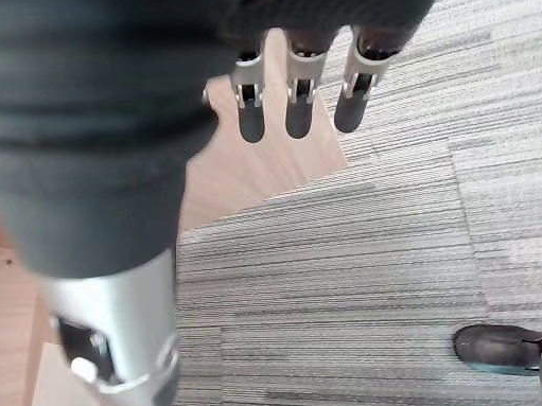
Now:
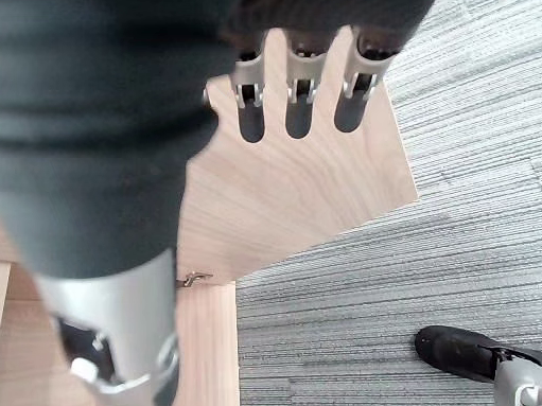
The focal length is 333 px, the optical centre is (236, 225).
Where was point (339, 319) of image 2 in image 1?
[271, 274]
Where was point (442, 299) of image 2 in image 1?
[360, 258]
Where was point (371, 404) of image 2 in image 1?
[291, 349]
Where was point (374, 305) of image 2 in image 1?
[303, 263]
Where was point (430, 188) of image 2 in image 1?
[361, 159]
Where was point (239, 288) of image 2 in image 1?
[180, 245]
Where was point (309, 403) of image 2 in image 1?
[237, 349]
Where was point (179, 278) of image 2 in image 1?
hidden
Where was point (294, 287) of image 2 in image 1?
[232, 245]
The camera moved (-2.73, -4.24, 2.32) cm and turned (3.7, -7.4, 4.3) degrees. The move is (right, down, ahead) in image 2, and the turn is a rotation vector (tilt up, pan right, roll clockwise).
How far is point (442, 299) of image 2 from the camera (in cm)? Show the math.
Match in image 1: (360, 258)
Lens distortion: small
Without the rotation = (360, 258) rotated by (-3.7, 7.4, -4.3) degrees = (416, 271)
Parallax in y = 271 - 299 = -28 px
Pixels from centre = 271 - 225 = 46 px
Depth = (focal length * move down - pixels from centre * move ahead) / parallax = (333 * (-4.24) - 46 * 2.32) / (-28) = (-1411.92 - 106.72) / (-28) = -1518.64 / (-28) = 54.2 cm
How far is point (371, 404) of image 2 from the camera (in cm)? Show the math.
Match in image 1: (291, 349)
Lens distortion: small
Without the rotation = (291, 349) rotated by (-3.7, 7.4, -4.3) degrees = (349, 372)
Parallax in y = 372 - 404 = -32 px
Pixels from centre = 372 - 225 = 147 px
Depth = (focal length * move down - pixels from centre * move ahead) / parallax = (333 * (-4.24) - 147 * 2.32) / (-32) = (-1411.92 - 341.04) / (-32) = -1752.96 / (-32) = 54.8 cm
